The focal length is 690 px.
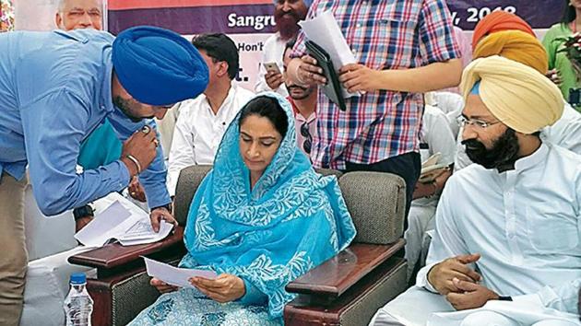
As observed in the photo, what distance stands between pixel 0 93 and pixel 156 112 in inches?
18.7

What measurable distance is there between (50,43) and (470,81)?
1279 millimetres

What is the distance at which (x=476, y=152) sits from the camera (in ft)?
6.67

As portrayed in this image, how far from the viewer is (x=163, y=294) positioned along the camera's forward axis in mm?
2361

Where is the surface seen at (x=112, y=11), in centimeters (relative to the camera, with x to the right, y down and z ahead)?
(-128, -110, 500)

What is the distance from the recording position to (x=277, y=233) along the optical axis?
229cm

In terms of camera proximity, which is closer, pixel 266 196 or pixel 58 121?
pixel 58 121

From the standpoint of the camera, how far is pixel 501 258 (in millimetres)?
2100

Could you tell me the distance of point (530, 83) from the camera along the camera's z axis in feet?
6.44

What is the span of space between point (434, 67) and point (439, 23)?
17 cm

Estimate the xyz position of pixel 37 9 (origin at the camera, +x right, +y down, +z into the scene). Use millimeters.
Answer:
(-1878, -1139, 5129)

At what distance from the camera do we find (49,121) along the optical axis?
6.46ft

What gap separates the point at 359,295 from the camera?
2104 millimetres

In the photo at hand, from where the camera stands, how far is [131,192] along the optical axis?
11.3 ft

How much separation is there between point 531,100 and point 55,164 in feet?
4.53

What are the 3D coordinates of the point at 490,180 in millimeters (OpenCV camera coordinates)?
(621, 56, 2148)

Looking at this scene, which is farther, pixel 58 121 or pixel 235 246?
pixel 235 246

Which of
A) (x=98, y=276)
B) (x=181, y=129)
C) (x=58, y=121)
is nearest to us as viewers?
(x=58, y=121)

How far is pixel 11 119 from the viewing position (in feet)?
7.04

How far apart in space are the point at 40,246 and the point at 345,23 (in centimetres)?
152

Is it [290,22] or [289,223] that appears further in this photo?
[290,22]

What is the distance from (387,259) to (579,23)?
1.75 m

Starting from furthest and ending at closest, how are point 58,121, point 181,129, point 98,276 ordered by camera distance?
point 181,129 > point 98,276 > point 58,121
